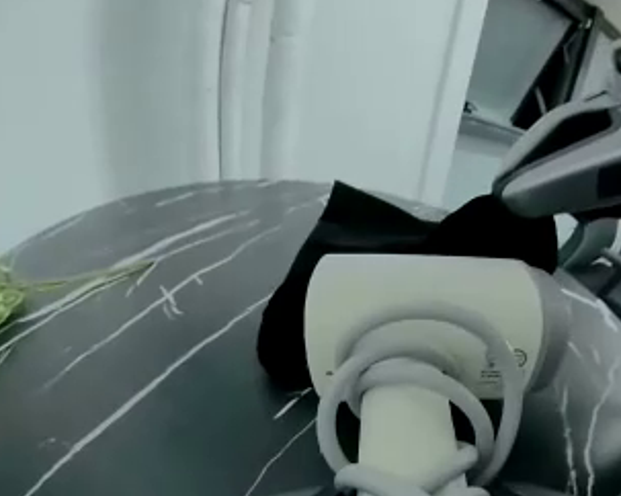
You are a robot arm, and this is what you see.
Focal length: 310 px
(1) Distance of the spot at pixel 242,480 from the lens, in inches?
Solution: 4.8 in
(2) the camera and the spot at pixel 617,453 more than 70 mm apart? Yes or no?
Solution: yes
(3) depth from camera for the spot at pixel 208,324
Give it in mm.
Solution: 233 mm
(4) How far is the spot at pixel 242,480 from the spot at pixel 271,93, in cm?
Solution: 78.5 cm
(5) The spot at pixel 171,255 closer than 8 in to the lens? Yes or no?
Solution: no
